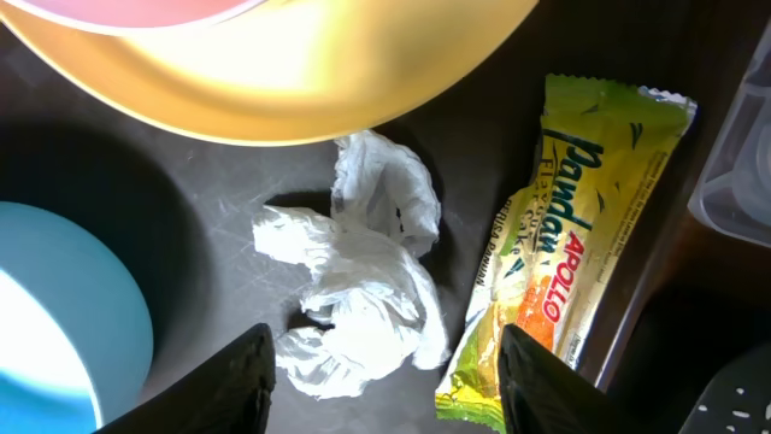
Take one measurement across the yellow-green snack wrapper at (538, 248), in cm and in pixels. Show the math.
Actual size ≈ 4.0 cm
Edges: (492, 232), (610, 275)
Size in pixels = √((610 − 492)² + (275 − 232)²) = 126 px
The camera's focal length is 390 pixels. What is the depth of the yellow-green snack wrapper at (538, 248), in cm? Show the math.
Distance from the camera = focal length × actual size ÷ size in pixels = 390 × 4.0 ÷ 126 = 12.4 cm
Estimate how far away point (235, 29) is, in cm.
12.5
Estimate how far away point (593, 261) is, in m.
0.127
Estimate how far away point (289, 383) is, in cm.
16.3
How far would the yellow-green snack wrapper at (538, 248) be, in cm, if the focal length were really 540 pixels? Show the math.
Distance from the camera = focal length × actual size ÷ size in pixels = 540 × 4.0 ÷ 126 = 17.1 cm
